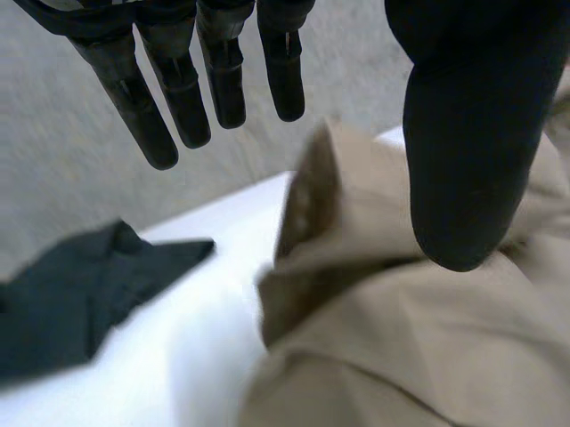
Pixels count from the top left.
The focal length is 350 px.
**How far does the spot at pixel (x=134, y=280) lie from the point of view of this shot?**
Around 39.7 centimeters.

**Along the viewing direction, how far away is the spot at pixel (x=52, y=105)?**
Roughly 56.5 centimeters.

**How far off is the spot at pixel (x=224, y=291) from whoever took this picture?**
The camera is 36.6 centimeters from the spot at pixel (x=224, y=291).

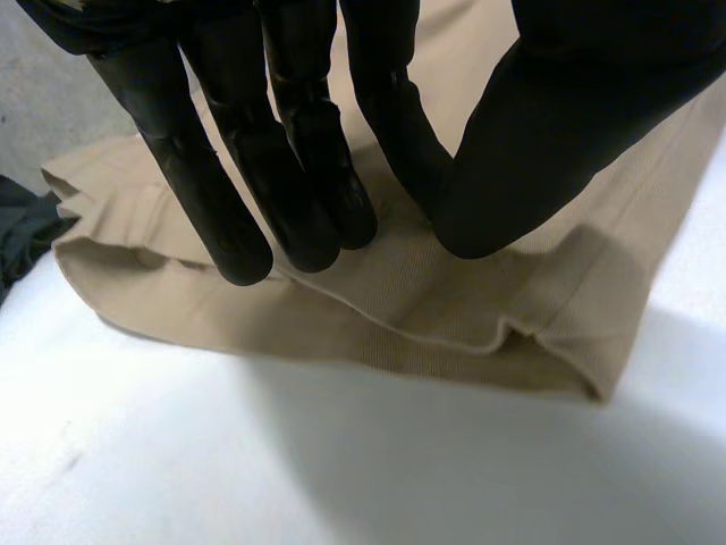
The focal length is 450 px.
**How far does the spot at pixel (x=62, y=82) lie from the point of view of this shot?**
Around 58.6 centimeters.

**Along the viewing direction, how far away is the spot at pixel (x=15, y=229)?**
Roughly 36.2 centimeters.

**How far off is the spot at pixel (x=47, y=221) from whoever took this picture?**
The camera is 37.0 centimeters from the spot at pixel (x=47, y=221).

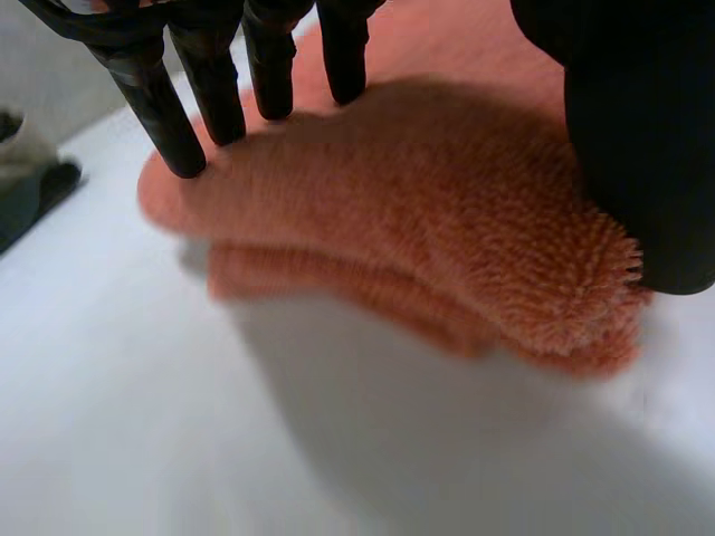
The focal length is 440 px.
**How far does the spot at pixel (x=28, y=388) lie from the point of view of this shot?**
Around 20.8 centimeters.

**Along the viewing direction, how far away is the spot at pixel (x=35, y=444)?**
Roughly 18.0 centimeters.

**How far off is the spot at pixel (x=208, y=304) from whoever took this picture?**
The camera is 21.0 centimeters from the spot at pixel (x=208, y=304).

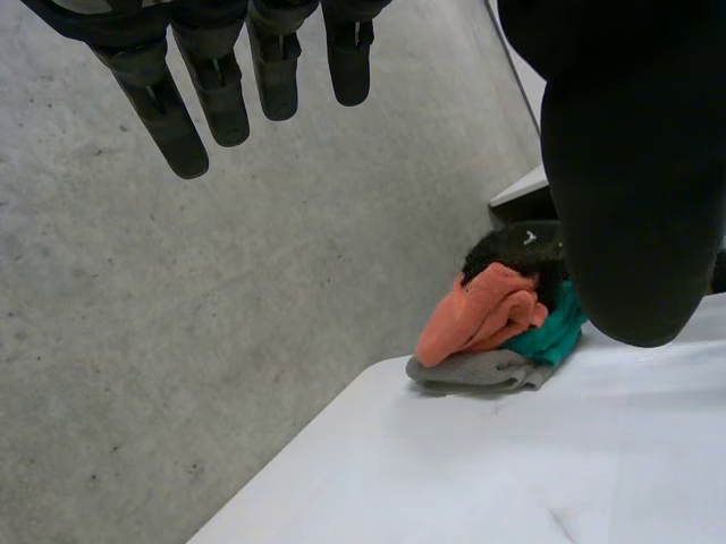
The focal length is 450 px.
**How far does the spot at pixel (x=201, y=360) lie from the point of view of this shot?**
Around 70.8 centimeters.

**Along the viewing direction, how far away is the spot at pixel (x=45, y=58)?**
Roughly 65.0 centimeters.

**How far off is the spot at pixel (x=336, y=145) from whoever took this picture?**
The camera is 111.3 centimeters from the spot at pixel (x=336, y=145).

